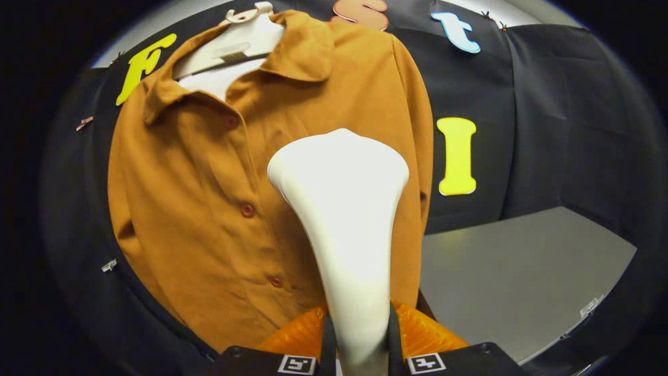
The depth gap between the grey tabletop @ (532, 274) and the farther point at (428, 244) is 14.8 cm.
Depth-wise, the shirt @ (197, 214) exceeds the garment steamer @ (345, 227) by 9.1 cm.
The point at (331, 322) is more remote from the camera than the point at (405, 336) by 2.3 cm.
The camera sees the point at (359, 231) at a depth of 11.4 cm.
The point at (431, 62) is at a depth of 58.5 cm.
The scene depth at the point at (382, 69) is 19.9 cm.
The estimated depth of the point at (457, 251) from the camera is 30.5 cm.
